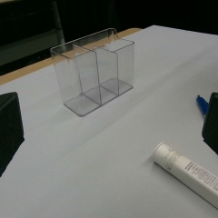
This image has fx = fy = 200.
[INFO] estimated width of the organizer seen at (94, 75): 13 cm
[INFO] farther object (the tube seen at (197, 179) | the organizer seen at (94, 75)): The organizer
